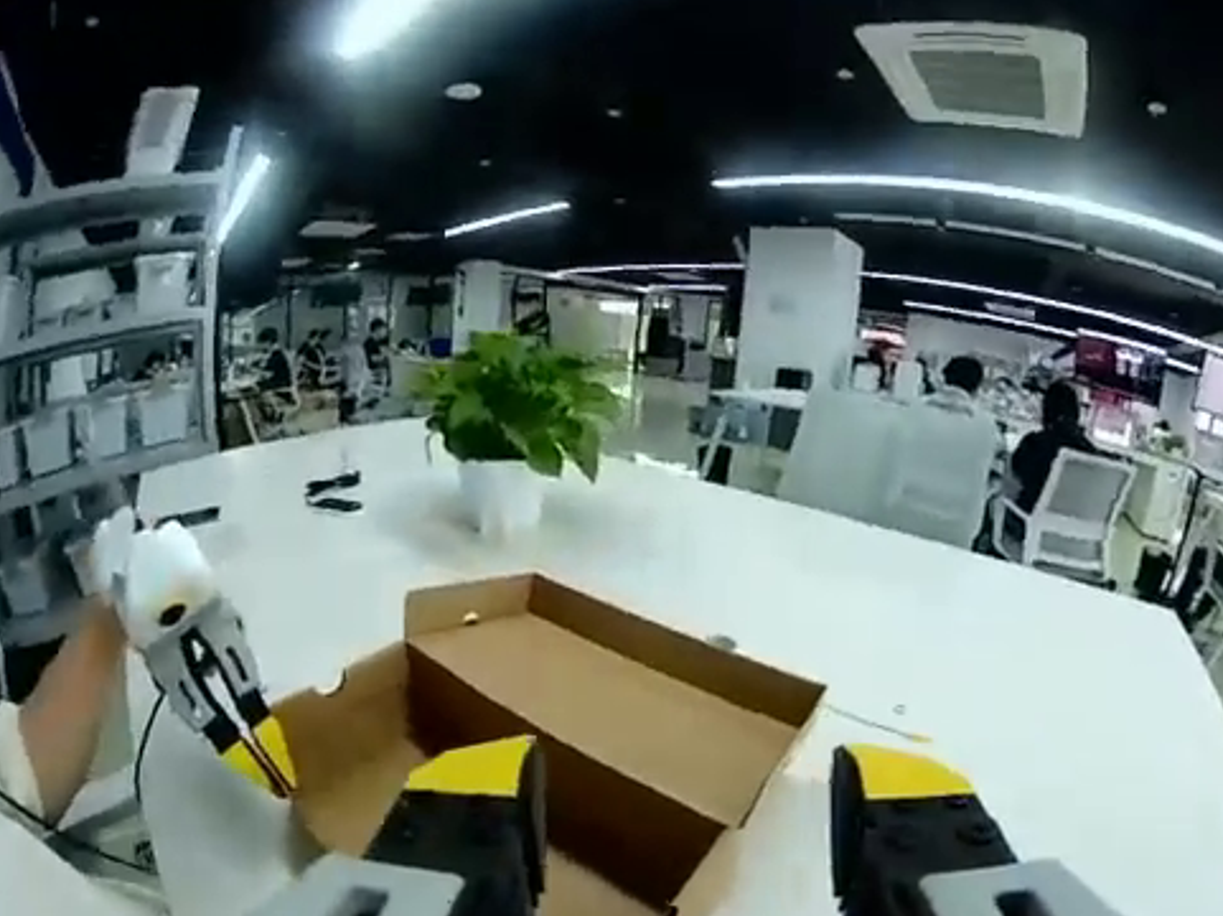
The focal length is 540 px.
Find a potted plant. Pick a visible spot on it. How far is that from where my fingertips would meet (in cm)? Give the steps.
Where the fingertips would meet: at (716, 726), depth ≈ 12.8 cm
Potted plant: at (522, 408), depth ≈ 76.2 cm
Forward = object depth - fingertip depth = 76.2 - 12.8 = 63.4 cm
Right of the fingertips ≈ -23.3 cm
Down from the fingertips ≈ -20.4 cm
Straight-line distance = √(forward² + right² + down²) = √(63.4² + (-23.3)² + (-20.4)²) = 70.6 cm
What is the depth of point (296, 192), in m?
3.308
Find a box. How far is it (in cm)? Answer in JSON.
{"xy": [664, 728], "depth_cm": 34.4}
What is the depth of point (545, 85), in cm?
233.6
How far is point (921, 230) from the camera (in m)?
4.536
